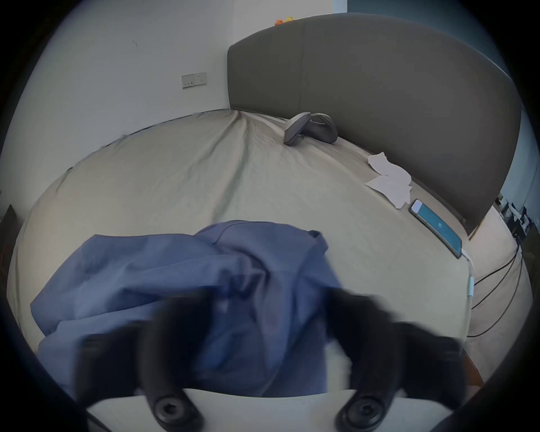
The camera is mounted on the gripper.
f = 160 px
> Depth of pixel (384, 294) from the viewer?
approx. 137 mm
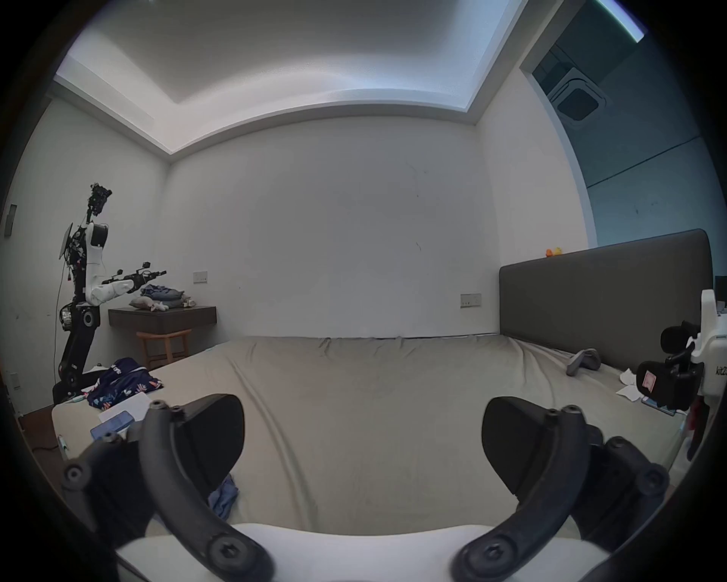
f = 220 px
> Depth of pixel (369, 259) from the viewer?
approx. 1467 mm
